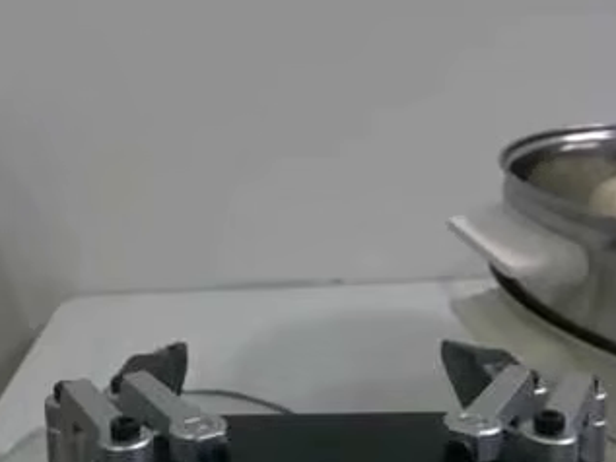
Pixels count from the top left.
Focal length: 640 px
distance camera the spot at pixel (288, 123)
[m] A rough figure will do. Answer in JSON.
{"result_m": 0.71}
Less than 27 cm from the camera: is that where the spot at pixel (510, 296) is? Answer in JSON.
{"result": false}
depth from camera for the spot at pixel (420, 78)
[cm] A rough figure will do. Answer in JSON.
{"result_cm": 70}
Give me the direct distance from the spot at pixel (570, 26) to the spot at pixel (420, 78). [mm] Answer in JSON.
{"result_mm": 169}
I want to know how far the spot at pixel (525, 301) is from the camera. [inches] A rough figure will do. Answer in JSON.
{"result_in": 15}
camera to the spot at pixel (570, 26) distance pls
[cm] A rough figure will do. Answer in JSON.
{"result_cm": 70}
